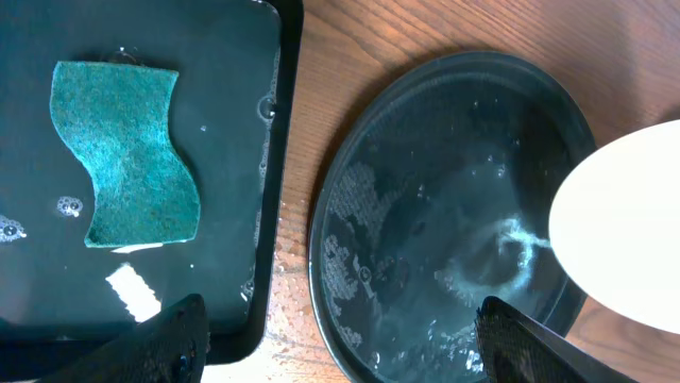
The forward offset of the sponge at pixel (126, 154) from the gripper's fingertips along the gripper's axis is 12.9 cm.
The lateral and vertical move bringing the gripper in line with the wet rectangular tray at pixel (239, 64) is 7.6 cm to the left and 4.5 cm up.
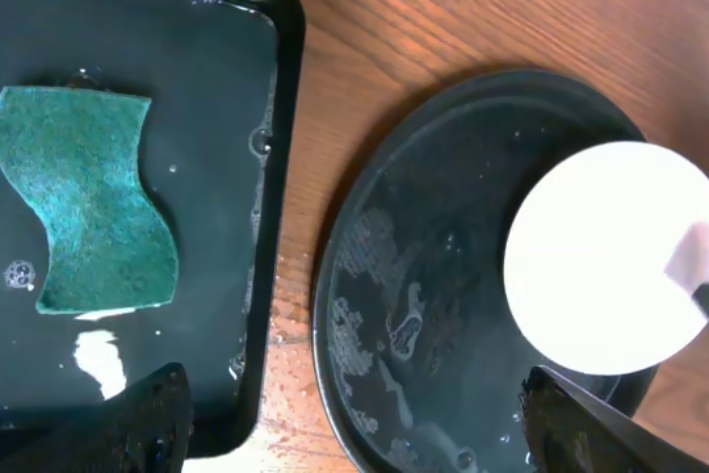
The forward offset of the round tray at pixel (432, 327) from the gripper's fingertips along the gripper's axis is 19.4 cm.
